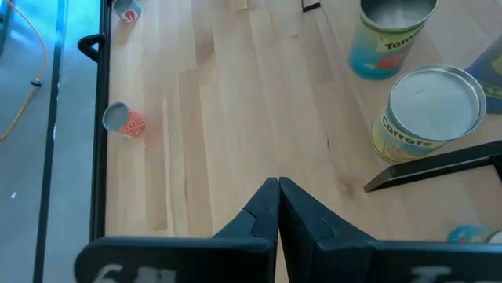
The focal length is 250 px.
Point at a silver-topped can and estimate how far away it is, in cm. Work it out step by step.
Location: (434, 110)
Edges: (406, 75), (441, 145)
Size in pixels = √((441 - 406)² + (145 - 75)²) = 78 px
Real size ≈ 6.6 cm
Depth = focal length · real size / size in pixels = 250 · 6.6 / 78 = 21.2 cm
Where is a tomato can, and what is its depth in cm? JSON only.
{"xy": [389, 27], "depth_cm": 23.7}
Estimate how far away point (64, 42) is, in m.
2.138
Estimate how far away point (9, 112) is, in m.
2.066
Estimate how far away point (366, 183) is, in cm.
42.8
